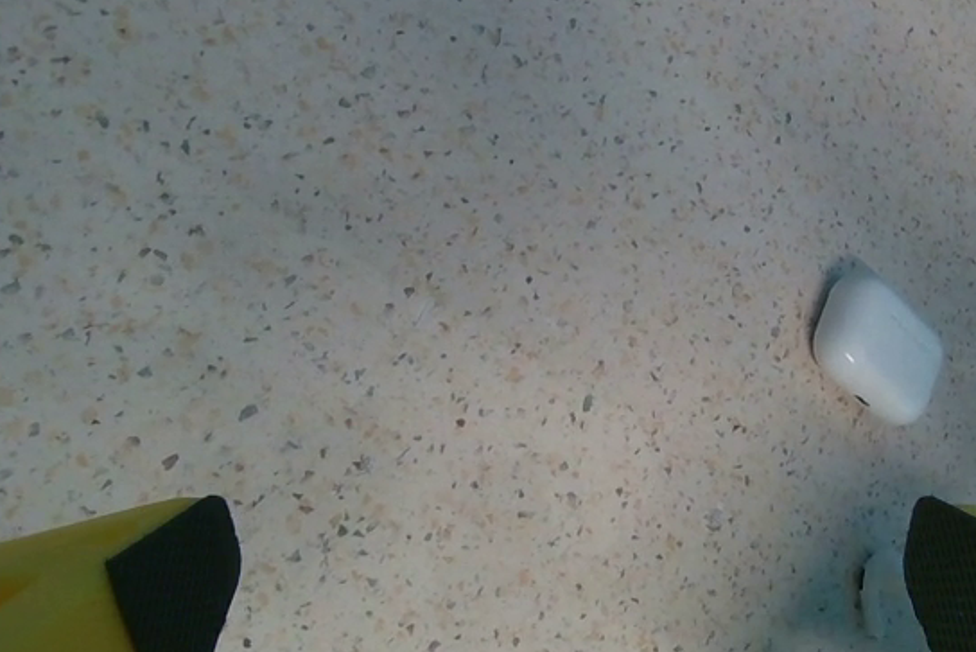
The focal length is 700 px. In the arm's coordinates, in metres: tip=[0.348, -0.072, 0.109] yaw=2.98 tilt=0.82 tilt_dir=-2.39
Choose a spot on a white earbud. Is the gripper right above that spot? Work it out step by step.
White earbud: pixel (880, 591)
Going straight down, the gripper lands at: (360, 463)
Error right in the image ≈ 0.200 m
Error up in the image ≈ -0.060 m
Image right, in the arm's axes = (cos(yaw), sin(yaw)) = (cos(2.98), sin(2.98)) = (-0.987, 0.161)
Image up, in the arm's axes = (-sin(yaw), cos(yaw)) = (-0.161, -0.987)
Move = error right · image right + error up · image up = 0.200 · (-0.987, 0.161) + (-0.060) · (-0.161, -0.987) = (-0.188, 0.091) m
New position = tip + move = (0.348, -0.072) + (-0.188, 0.091) = (0.160, 0.019) m
Length of the move = √((-0.188)² + 0.091²) = 0.209 m
Lined up (within 0.02 m)? 0.209 ≥ 0.02, so no
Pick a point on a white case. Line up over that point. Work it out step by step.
White case: pixel (876, 349)
Going straight down, the gripper lands at: (360, 463)
Error right in the image ≈ 0.180 m
Error up in the image ≈ 0.032 m
Image right, in the arm's axes = (cos(yaw), sin(yaw)) = (cos(2.98), sin(2.98)) = (-0.987, 0.161)
Image up, in the arm's axes = (-sin(yaw), cos(yaw)) = (-0.161, -0.987)
Move = error right · image right + error up · image up = 0.180 · (-0.987, 0.161) + 0.032 · (-0.161, -0.987) = (-0.183, -0.003) m
New position = tip + move = (0.348, -0.072) + (-0.183, -0.003) = (0.165, -0.075) m
Length of the move = √((-0.183)² + (-0.003)²) = 0.183 m
Already lined up (within 0.02 m)? 0.183 ≥ 0.02, so no
